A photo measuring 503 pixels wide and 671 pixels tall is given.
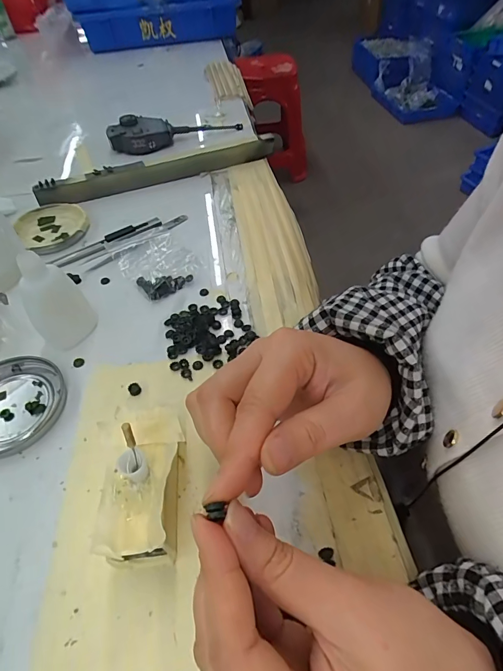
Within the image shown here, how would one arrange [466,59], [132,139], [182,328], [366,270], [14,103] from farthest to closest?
[466,59] > [366,270] > [14,103] > [132,139] > [182,328]

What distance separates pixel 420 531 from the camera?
0.871 feet

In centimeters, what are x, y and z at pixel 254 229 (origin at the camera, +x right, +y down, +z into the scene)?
(0.4, -11.1, 39.7)

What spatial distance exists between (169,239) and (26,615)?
1.041ft

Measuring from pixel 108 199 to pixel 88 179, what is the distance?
0.096 feet

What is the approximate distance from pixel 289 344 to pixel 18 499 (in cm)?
19.9

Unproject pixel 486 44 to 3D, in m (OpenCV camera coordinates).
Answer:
(1.289, -1.601, 2.093)

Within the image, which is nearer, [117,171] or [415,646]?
[415,646]

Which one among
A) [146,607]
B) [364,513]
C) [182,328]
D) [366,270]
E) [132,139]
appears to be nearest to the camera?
[146,607]

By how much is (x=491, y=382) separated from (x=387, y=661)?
0.139 metres

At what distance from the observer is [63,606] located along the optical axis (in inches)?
7.94

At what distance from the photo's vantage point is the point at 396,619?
132mm

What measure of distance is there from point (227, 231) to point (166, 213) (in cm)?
7.6

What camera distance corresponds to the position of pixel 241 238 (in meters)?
0.390

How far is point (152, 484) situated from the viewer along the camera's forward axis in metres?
0.208

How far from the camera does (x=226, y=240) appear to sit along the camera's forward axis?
15.77 inches

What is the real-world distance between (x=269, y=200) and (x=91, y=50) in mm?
714

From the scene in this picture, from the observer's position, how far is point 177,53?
0.878 m

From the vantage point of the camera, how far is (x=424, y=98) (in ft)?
7.787

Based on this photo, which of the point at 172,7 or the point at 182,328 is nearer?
the point at 182,328

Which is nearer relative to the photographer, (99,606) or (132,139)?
(99,606)

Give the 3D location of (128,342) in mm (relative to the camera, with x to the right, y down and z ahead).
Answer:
(-103, 6, 317)

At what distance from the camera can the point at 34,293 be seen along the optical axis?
0.915 feet
